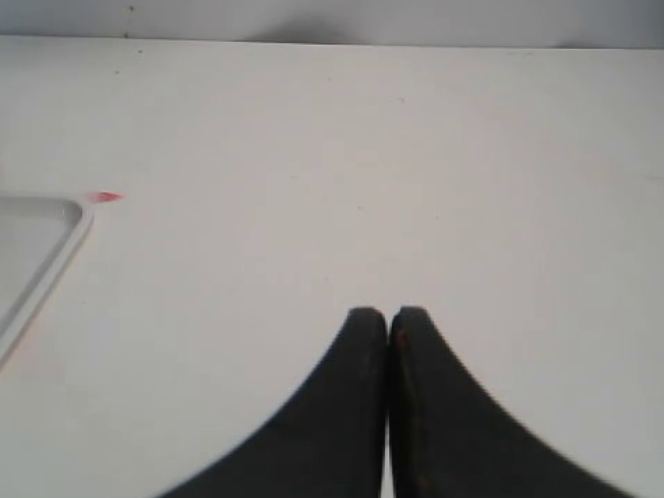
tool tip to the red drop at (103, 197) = 40.4 centimeters
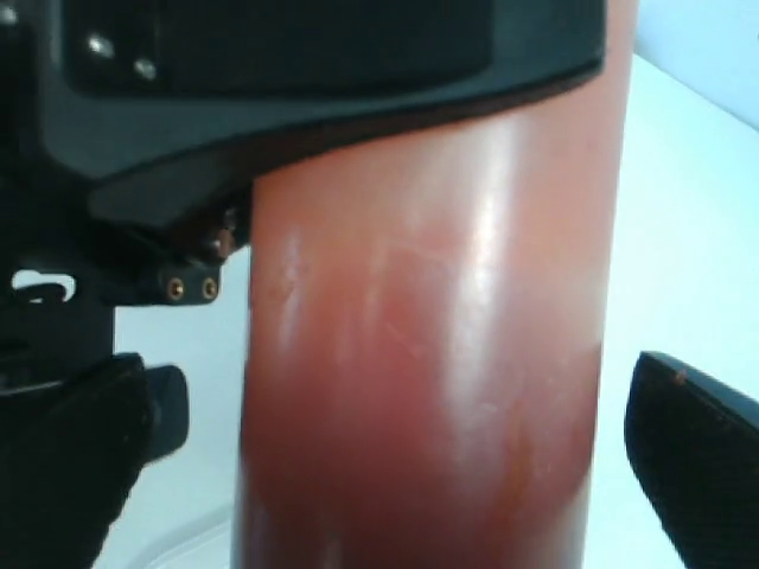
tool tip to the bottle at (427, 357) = 3.8 centimeters
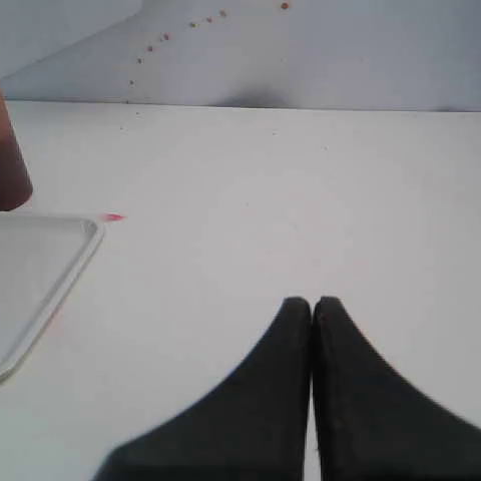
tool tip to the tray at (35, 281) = 34.9 centimeters
